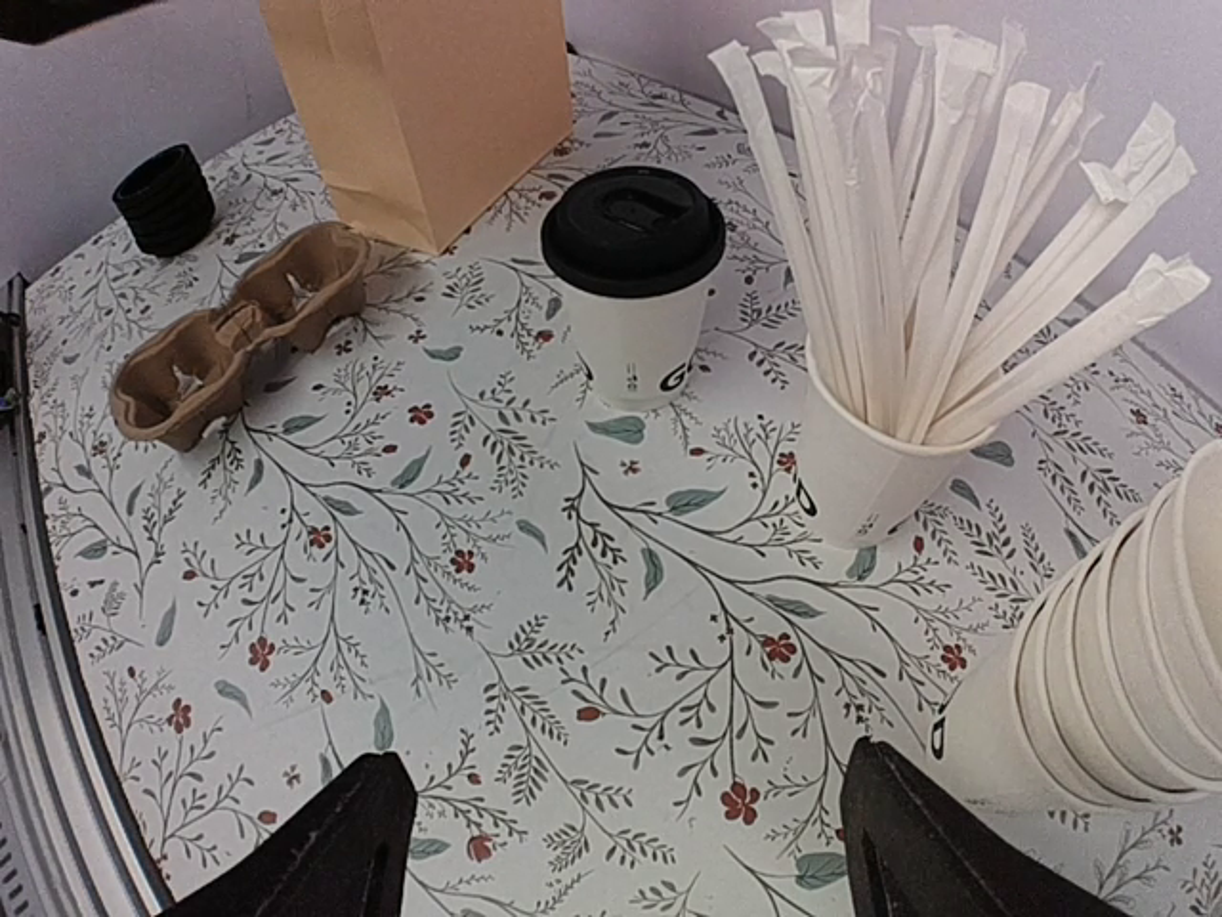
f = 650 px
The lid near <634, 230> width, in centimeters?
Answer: approximately 8.6 centimeters
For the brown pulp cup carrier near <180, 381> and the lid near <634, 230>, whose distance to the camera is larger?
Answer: the brown pulp cup carrier
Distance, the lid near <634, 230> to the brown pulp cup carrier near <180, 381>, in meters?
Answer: approximately 0.348 meters
